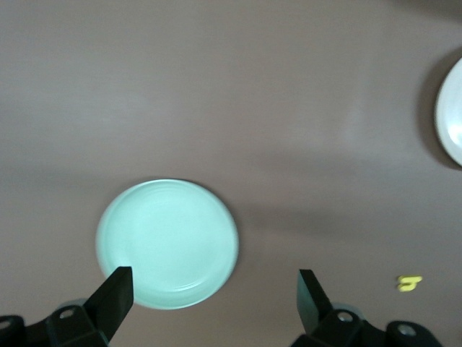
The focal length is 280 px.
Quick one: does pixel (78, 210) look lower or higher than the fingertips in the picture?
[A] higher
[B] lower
A
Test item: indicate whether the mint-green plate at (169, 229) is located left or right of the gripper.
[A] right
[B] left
B
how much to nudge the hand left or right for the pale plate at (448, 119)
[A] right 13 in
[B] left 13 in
A
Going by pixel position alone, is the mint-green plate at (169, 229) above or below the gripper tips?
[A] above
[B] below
A
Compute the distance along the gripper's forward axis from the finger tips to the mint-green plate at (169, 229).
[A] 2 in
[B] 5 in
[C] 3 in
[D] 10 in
D
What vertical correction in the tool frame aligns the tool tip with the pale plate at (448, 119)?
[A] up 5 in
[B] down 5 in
A
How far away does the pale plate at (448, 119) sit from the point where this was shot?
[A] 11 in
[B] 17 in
B
